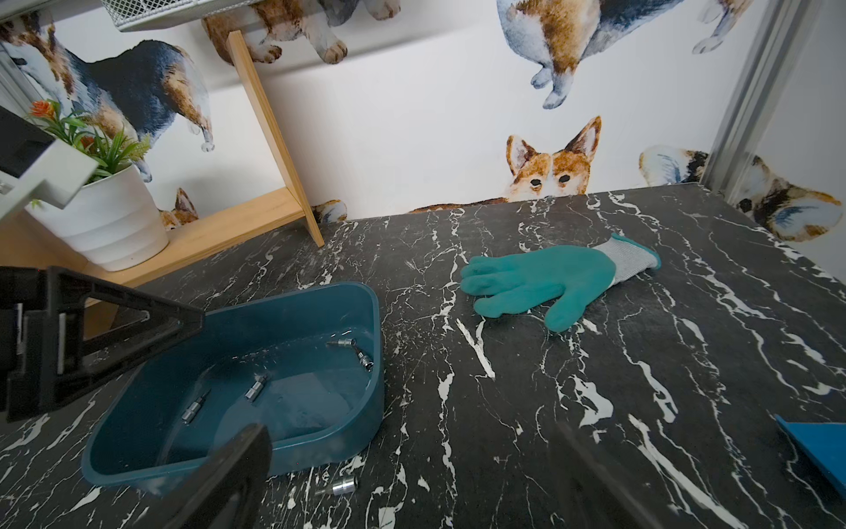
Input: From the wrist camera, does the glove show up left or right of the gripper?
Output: Right
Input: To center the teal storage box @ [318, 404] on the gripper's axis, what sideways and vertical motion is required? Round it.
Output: 9 cm to the left, 16 cm down
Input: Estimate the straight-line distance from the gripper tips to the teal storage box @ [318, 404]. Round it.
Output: 23 cm
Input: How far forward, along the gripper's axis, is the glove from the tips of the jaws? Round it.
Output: 24 cm
